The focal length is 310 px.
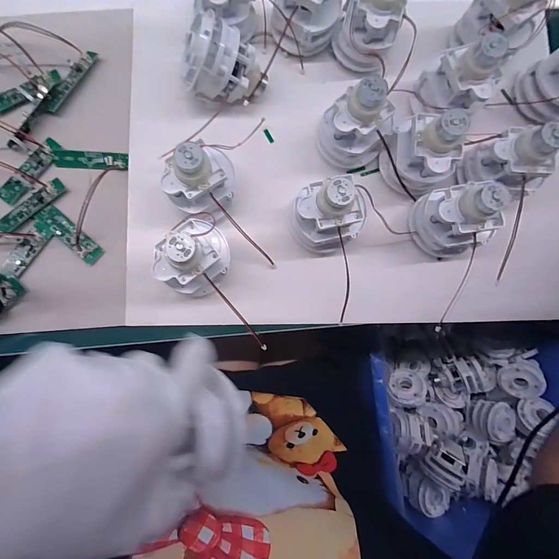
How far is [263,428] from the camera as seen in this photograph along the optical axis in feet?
1.130

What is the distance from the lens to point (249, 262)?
0.331 meters

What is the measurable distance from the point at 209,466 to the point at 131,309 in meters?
0.193

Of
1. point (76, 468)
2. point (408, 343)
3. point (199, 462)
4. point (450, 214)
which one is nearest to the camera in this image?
point (76, 468)

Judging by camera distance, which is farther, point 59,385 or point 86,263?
point 86,263

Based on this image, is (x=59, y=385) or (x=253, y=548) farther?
(x=253, y=548)

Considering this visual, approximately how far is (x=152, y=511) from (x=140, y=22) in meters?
0.454

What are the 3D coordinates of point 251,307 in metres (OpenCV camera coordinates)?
(-0.031, 0.029, 0.327)

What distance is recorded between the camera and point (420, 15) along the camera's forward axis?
0.387 meters

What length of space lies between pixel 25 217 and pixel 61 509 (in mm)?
313

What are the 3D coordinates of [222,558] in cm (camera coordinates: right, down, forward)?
(-3.7, 17.7, 19.5)

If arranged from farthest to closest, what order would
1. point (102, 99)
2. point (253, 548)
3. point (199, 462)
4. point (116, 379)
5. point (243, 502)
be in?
point (102, 99), point (243, 502), point (253, 548), point (199, 462), point (116, 379)

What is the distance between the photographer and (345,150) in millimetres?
321

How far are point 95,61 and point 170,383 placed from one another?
37.9 centimetres

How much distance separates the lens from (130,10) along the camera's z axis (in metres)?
0.342

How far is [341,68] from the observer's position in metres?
0.366

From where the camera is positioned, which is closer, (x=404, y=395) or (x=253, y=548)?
(x=253, y=548)

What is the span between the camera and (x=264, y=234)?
341mm

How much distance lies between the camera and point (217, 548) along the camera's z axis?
199 millimetres

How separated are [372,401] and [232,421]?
0.387 metres

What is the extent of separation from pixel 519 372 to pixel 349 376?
14.68 inches

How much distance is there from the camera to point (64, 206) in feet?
1.038

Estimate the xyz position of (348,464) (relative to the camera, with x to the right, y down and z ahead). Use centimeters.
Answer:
(10.4, 28.5, 49.4)
